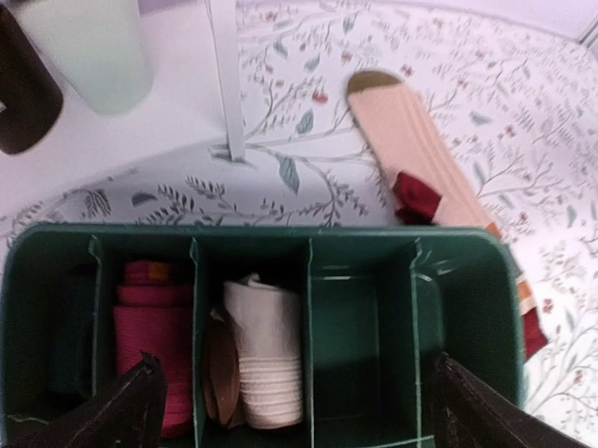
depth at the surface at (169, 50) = 26 cm.
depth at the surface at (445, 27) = 37 cm.
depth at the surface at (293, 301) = 18 cm.
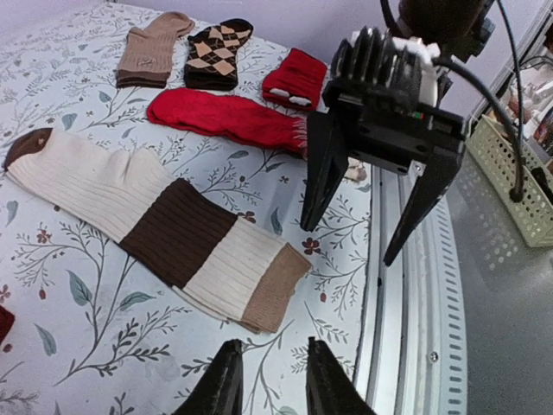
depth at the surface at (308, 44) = 60 cm.
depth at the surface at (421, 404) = 18 cm.
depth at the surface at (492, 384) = 21 cm.
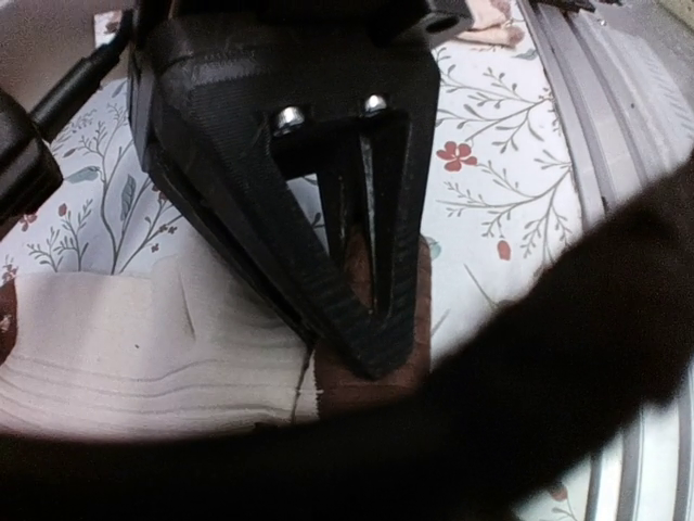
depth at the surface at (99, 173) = 17 cm.
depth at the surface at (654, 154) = 15 cm.
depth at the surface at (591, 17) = 23 cm.
